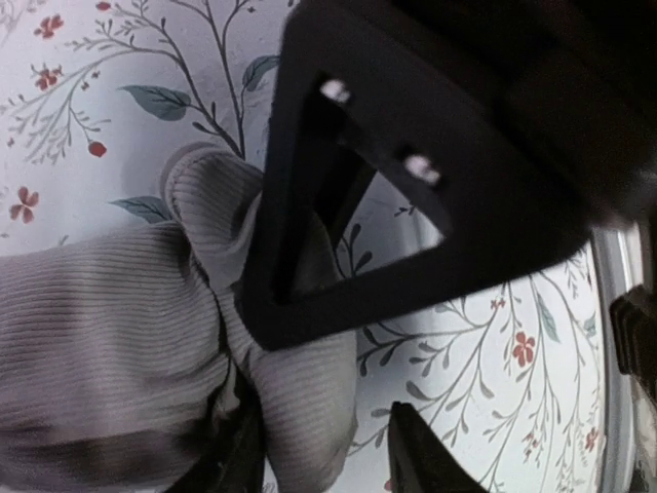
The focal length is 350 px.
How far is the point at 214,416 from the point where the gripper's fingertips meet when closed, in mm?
35

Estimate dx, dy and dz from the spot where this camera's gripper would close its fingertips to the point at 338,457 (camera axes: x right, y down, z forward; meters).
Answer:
(0.003, 0.008, -0.009)

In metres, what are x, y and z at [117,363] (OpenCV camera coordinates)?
(-0.058, 0.034, 0.082)

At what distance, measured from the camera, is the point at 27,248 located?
0.309ft

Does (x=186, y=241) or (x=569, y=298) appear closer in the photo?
(x=186, y=241)

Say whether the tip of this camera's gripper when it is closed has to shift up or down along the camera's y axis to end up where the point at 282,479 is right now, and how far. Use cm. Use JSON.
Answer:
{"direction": "down", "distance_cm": 1.7}

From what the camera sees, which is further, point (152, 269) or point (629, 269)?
point (629, 269)

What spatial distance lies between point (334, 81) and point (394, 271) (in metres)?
0.035

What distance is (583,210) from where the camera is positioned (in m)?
0.035

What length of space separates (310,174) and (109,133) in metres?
0.089

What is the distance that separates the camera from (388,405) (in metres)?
0.117

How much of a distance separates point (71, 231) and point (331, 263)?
91 mm

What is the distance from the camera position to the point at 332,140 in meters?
0.074

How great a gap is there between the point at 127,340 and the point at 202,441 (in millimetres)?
41

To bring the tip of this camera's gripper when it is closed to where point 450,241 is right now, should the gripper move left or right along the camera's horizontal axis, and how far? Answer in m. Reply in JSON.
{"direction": "right", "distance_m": 0.019}

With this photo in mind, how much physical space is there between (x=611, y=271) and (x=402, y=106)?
0.219 meters

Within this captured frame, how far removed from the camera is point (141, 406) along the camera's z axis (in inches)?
3.27

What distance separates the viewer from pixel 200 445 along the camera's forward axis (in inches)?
3.75

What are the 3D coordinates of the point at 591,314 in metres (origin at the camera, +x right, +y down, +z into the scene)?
(0.149, 0.041, 0.154)

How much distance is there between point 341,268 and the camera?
0.402 ft

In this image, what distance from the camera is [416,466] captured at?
0.219 feet

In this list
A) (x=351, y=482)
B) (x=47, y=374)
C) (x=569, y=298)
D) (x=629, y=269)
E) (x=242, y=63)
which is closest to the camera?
(x=47, y=374)

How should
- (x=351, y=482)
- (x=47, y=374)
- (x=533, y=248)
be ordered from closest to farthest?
(x=533, y=248) < (x=47, y=374) < (x=351, y=482)

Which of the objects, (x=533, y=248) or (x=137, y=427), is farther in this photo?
(x=137, y=427)

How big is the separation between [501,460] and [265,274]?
137 mm

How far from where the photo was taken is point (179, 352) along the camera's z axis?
9.1 cm

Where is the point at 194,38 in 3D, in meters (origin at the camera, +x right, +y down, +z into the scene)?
(-0.057, -0.088, 0.127)
